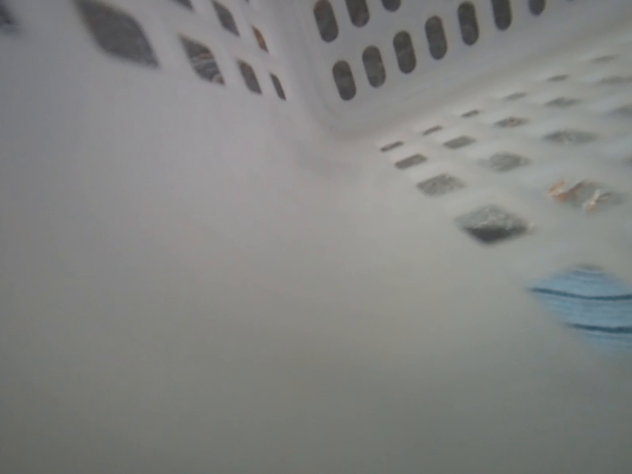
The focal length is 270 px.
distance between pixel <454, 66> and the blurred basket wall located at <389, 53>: 0.03 m
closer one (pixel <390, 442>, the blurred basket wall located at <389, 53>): pixel <390, 442>
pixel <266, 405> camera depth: 0.06 m
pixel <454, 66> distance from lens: 0.12 m
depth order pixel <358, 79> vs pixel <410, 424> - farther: pixel <358, 79>
